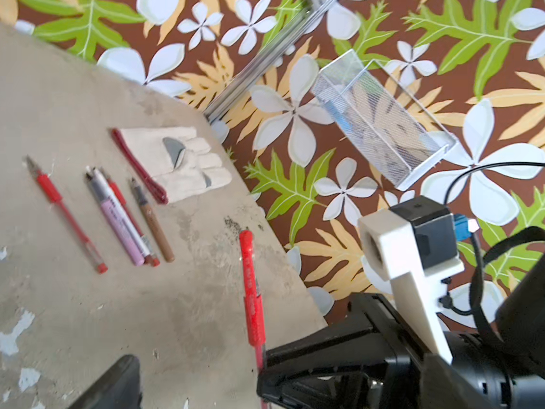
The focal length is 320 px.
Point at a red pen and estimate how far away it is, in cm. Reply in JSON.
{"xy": [38, 174], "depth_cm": 33.0}
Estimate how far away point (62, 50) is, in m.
0.503
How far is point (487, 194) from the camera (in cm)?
63.8
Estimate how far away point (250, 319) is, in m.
0.186
